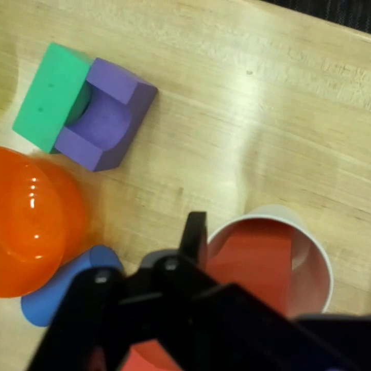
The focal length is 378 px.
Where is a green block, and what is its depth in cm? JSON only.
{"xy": [54, 98], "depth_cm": 28.1}
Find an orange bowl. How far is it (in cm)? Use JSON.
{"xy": [4, 221], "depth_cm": 33.7}
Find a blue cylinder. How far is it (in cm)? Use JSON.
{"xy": [51, 294], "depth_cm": 29.7}
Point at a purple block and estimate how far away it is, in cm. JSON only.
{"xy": [107, 119], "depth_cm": 29.4}
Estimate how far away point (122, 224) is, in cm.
32.7
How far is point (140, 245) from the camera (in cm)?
32.6
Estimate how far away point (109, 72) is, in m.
0.270
